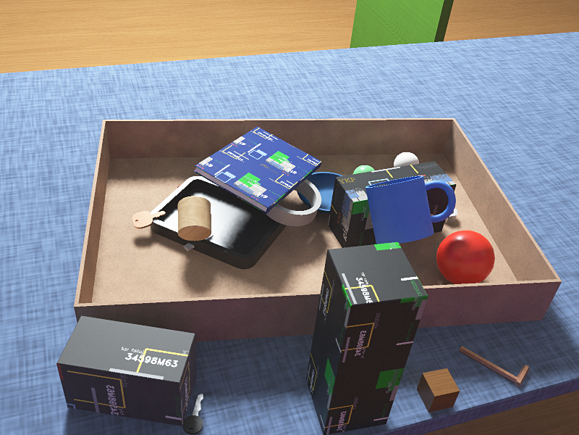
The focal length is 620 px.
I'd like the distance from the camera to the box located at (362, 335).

22.9 inches

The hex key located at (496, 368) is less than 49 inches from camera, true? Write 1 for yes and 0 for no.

1

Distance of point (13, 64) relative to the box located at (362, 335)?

96.0 inches

